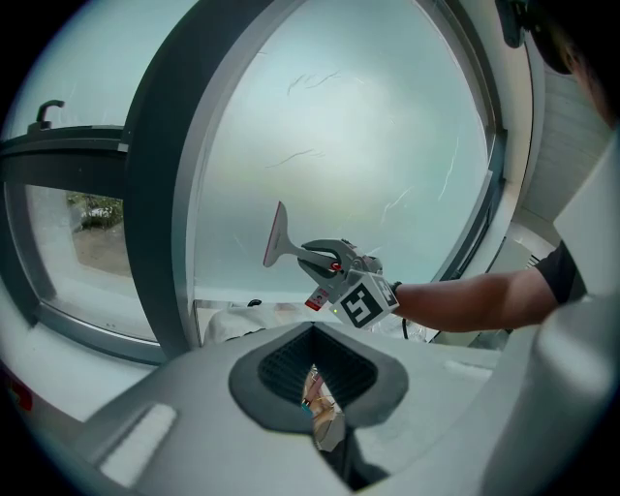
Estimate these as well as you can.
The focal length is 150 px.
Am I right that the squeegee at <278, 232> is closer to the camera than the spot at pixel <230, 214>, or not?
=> no
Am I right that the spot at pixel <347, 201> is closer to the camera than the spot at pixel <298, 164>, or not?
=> no
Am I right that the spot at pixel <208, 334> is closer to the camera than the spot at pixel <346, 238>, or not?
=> yes
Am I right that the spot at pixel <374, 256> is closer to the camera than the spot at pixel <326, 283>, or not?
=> no
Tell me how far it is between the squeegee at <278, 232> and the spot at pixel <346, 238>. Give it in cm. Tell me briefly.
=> The squeegee at <278, 232> and the spot at pixel <346, 238> are 19.9 cm apart.
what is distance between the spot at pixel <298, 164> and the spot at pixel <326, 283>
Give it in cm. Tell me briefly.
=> Straight-line distance, the spot at pixel <298, 164> to the spot at pixel <326, 283>: 24.1 cm.
